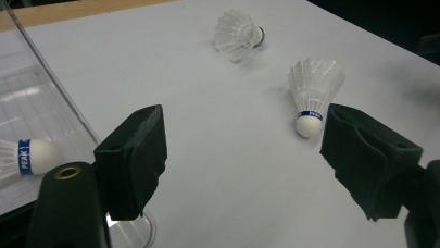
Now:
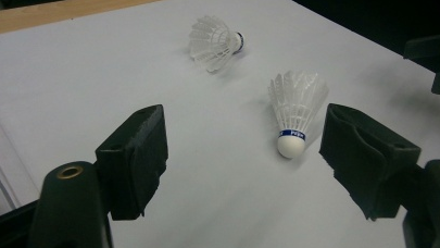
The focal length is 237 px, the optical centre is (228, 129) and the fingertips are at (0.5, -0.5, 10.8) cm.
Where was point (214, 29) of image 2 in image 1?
[238, 23]
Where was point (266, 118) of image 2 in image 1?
[285, 103]
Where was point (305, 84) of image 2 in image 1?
[323, 70]
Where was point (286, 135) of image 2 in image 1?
[304, 116]
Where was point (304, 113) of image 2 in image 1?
[322, 96]
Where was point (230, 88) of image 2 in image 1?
[251, 77]
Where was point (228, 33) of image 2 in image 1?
[252, 25]
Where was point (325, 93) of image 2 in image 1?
[341, 79]
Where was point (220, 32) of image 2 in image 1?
[243, 25]
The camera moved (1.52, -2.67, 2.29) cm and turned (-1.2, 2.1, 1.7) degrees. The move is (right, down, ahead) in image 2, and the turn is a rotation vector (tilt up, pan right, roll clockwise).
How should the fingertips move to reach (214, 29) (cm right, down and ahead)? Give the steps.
In image 1: (238, 23)
Lens distortion: small
With the camera's turn undone = (238, 23) rotated by (1.2, -2.1, -1.7) degrees = (226, 17)
Parallax in x = 226 - 214 = 12 px
Pixels from centre = 226 - 228 = -2 px
Depth = (focal length × move right - pixels from centre × move ahead) / parallax = (237 × 1.52 - (-2) × 2.29) / 12 = (360.24 - (-4.58)) / 12 = 364.82 / 12 = 30.4 cm
Right of the camera = (x - centre x) × depth / focal length = (214 - 228) × 30.4 / 237 = -1.8 cm
Down from the camera = (y - centre y) × depth / focal length = (29 - 129) × 30.4 / 237 = -12.8 cm
From the fingertips = (right, down, depth) - fingertips = (-1.8, -12.8, 30.4) - (0.5, -0.5, 10.8) = (-2.3, -12.3, 19.6) cm
If I closed now, would that point be between the fingertips? no
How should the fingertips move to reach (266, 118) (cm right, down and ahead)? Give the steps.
In image 1: (285, 103)
Lens distortion: small
With the camera's turn undone = (285, 103) rotated by (1.2, -2.1, -1.7) degrees = (275, 97)
Parallax in y = 97 - 118 = -21 px
Pixels from centre = 97 - 129 = -32 px
Depth = (focal length × move down - pixels from centre × move ahead) / parallax = (237 × (-2.67) - (-32) × 2.29) / (-21) = (-632.79 - (-73.28)) / (-21) = -559.51 / (-21) = 26.6 cm
Right of the camera = (x - centre x) × depth / focal length = (266 - 228) × 26.6 / 237 = 4.3 cm
Down from the camera = (y - centre y) × depth / focal length = (118 - 129) × 26.6 / 237 = -1.2 cm
From the fingertips = (right, down, depth) - fingertips = (4.3, -1.2, 26.6) - (0.5, -0.5, 10.8) = (3.8, -0.7, 15.8) cm
If I closed now, would that point be between the fingertips? no
